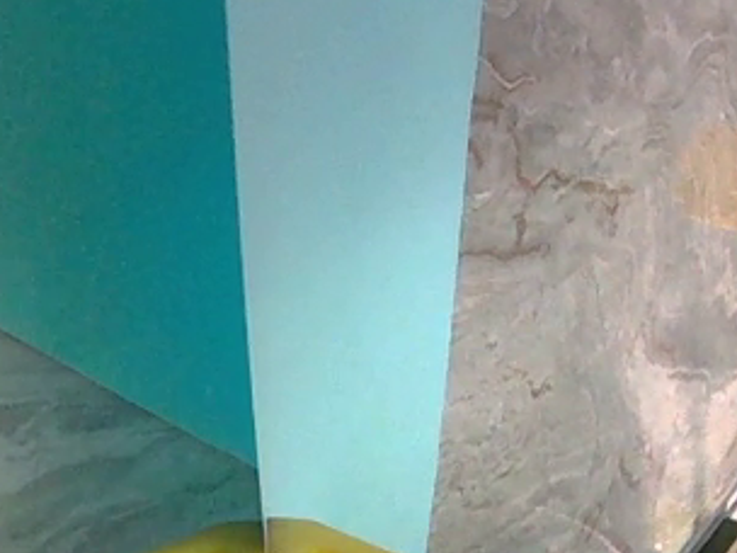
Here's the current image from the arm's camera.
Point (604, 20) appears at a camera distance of 210 mm.
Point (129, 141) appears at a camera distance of 72 mm.
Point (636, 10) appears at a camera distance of 223 mm.
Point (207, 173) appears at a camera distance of 69 mm.
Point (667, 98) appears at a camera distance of 256 mm.
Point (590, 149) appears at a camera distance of 223 mm.
